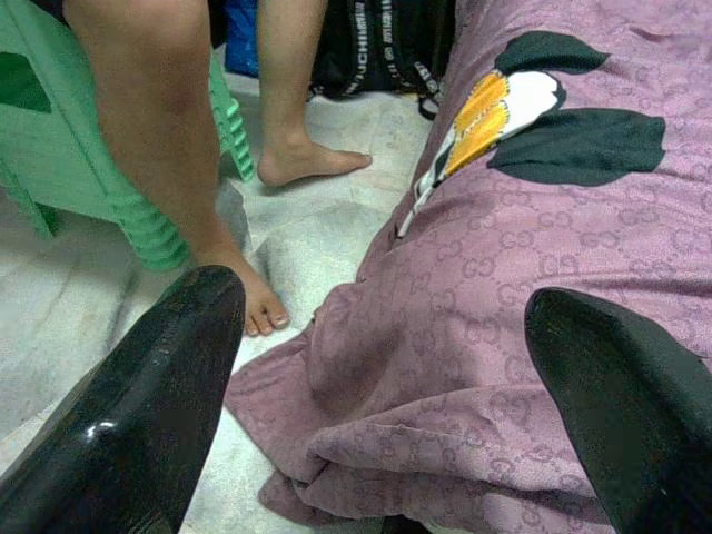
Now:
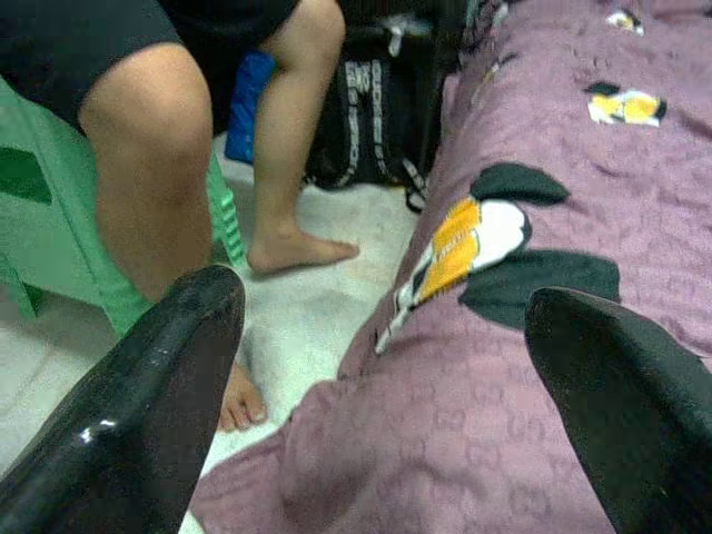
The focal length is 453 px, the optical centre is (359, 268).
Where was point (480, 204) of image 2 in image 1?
[506, 76]
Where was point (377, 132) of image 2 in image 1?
[387, 31]
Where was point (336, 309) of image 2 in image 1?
[351, 219]
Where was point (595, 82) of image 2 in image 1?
out of view
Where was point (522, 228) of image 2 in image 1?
[555, 92]
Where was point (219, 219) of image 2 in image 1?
[226, 130]
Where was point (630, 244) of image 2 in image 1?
[674, 103]
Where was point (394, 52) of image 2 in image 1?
out of view
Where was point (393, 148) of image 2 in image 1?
[404, 49]
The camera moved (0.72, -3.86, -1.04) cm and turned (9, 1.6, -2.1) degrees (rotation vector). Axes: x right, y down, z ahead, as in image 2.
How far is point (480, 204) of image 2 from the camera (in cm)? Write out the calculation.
In image 1: (506, 76)
Lens distortion: small
With the camera's turn undone = (506, 76) rotated by (-9, -1.6, 2.1) degrees = (490, 161)
Shift in y = 161 - 204 = -43 px
Pixels from centre = 161 - 268 = -107 px
Depth = (focal length * move down - pixels from centre * move ahead) / shift = (453 * (-3.86) - (-107) * (-1.04)) / (-43) = (-1748.58 - 111.28) / (-43) = -1859.86 / (-43) = 43.3 cm
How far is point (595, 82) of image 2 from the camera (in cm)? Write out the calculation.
In image 1: out of view, so can't triangulate
Estimated depth ~ 68.2 cm
